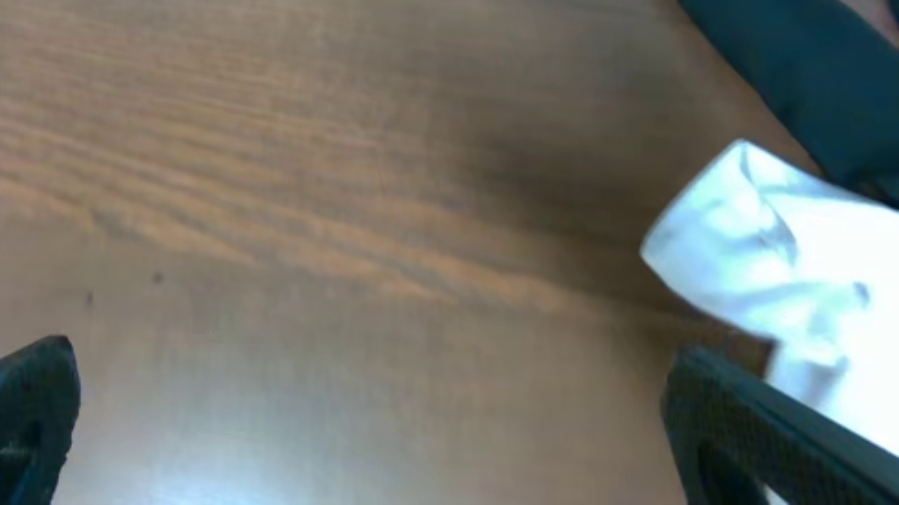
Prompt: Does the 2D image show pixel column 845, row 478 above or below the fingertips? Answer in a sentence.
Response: Pixel column 845, row 478 appears below the fingertips in the 2D image.

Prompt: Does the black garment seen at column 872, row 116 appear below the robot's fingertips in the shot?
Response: No.

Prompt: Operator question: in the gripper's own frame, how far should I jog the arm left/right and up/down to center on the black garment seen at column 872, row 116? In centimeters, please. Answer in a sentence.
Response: Shift 26.2 cm right and 3.1 cm down.

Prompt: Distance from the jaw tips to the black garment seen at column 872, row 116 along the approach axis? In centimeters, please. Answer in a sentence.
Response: I'd say 22.4 cm.

